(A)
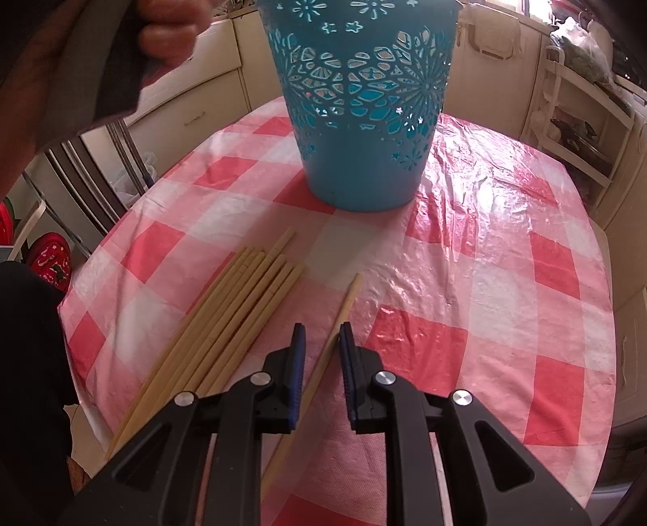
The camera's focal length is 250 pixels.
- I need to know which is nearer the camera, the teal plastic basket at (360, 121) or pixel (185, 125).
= teal plastic basket at (360, 121)
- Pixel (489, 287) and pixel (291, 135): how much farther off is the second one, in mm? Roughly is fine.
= 132
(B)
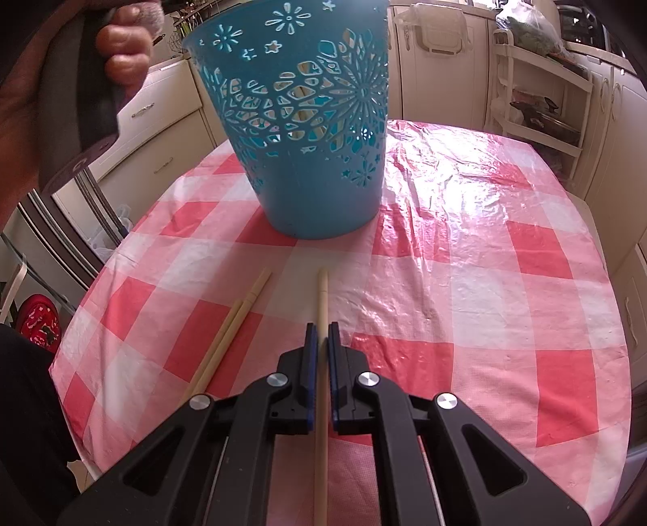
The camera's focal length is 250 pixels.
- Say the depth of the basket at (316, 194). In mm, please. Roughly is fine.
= 148
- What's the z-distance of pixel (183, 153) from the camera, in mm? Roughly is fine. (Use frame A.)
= 1030
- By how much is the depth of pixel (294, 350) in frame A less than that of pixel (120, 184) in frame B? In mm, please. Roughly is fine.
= 693
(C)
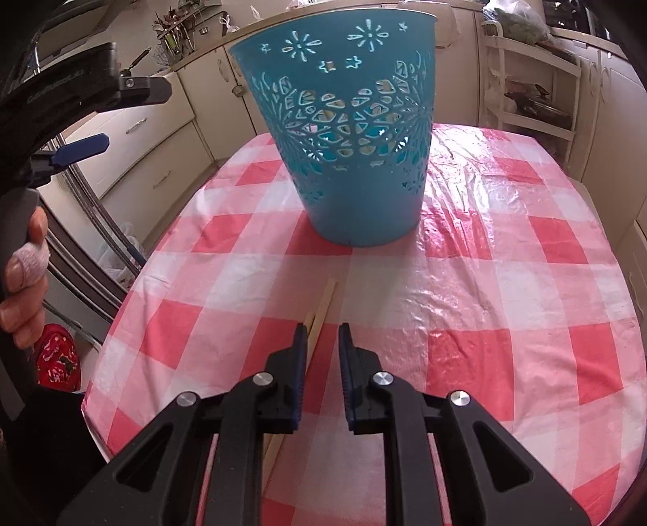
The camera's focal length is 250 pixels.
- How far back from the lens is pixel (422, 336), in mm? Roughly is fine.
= 135
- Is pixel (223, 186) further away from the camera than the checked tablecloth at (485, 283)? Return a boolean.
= true
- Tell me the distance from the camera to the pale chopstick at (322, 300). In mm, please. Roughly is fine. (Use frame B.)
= 143
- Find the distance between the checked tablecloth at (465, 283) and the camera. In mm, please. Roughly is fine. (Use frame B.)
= 135
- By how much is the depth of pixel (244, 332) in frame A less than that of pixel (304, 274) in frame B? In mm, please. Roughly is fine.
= 29
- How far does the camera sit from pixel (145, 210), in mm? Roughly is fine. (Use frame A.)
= 215
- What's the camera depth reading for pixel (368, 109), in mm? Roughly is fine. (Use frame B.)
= 114
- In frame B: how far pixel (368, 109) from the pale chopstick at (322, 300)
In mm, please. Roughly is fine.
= 111
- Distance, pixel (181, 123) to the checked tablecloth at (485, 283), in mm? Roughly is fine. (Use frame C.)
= 1481
